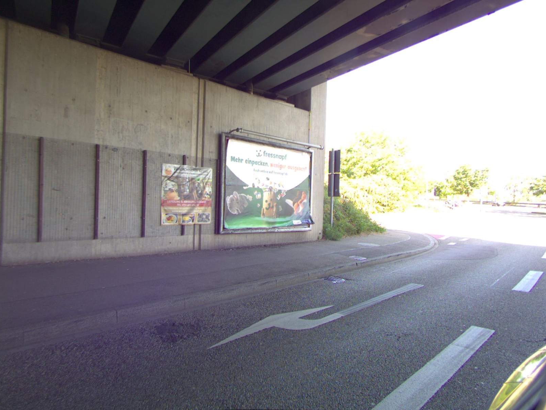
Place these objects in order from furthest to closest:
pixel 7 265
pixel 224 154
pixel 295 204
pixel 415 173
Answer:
pixel 415 173 > pixel 295 204 > pixel 224 154 > pixel 7 265

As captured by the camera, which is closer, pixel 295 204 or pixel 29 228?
pixel 29 228

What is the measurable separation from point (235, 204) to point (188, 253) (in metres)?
1.99

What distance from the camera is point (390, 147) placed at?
58.2 m

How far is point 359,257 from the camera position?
9.16 meters

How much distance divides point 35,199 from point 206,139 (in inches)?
167

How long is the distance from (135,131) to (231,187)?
9.70 feet

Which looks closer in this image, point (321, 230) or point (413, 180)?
point (321, 230)

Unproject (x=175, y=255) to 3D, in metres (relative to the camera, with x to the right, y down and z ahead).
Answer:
(-2.32, 1.16, 7.94)

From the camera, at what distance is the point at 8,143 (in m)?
6.10

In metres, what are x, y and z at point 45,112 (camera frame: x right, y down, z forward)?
(-4.54, -1.78, 6.51)

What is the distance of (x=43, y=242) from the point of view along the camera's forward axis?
21.5 ft

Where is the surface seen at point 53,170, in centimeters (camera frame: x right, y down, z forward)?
(-445, -67, 663)

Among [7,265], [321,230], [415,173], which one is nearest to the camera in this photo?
[7,265]

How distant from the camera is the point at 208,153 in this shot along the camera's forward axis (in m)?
9.15

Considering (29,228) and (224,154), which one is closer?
(29,228)

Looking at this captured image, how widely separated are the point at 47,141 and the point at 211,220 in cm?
423

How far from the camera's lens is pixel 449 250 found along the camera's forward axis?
12.3 metres

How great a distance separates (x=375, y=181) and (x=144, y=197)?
153 ft

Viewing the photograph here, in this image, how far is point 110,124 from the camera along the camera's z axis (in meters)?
7.38

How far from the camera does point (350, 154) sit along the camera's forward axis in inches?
2430

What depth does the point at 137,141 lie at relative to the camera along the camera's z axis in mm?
7816

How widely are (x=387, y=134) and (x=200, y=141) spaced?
190ft
